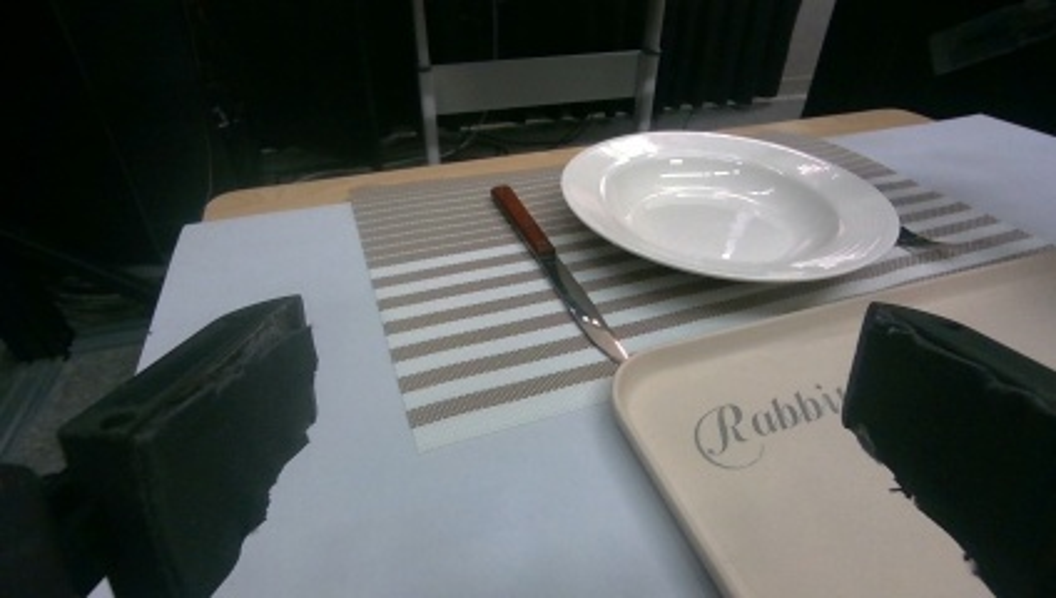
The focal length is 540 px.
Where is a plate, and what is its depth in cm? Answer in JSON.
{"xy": [728, 205], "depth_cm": 40.1}
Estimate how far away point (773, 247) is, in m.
0.356
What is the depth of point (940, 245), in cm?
37.5
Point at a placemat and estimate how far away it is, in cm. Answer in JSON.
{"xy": [499, 367], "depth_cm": 27.4}
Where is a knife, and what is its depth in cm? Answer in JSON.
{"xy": [584, 312], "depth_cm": 30.7}
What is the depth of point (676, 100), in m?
2.467
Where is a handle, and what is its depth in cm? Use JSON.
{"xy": [504, 198], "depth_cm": 40.2}
